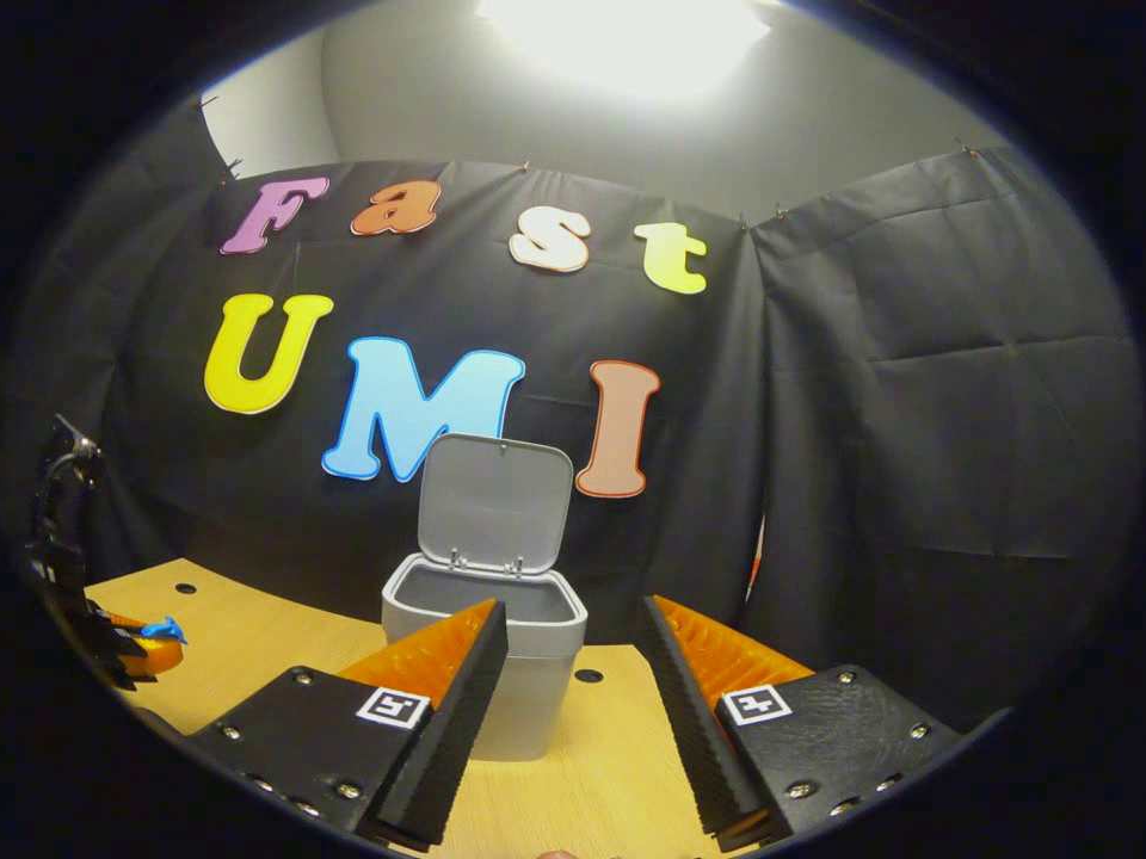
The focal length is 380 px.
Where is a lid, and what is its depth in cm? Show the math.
Pixel: (498, 481)
Opposite edges: (421, 495), (566, 514)
Size in the image = √((566 − 421)² + (514 − 495)²) = 146 px
Physical size ≈ 19.5 cm
Distance = focal length × physical size / size in the image = 380 × 19.5 / 146 = 50.8 cm
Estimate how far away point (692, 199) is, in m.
0.93
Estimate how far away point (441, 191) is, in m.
0.73
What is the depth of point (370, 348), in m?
0.62
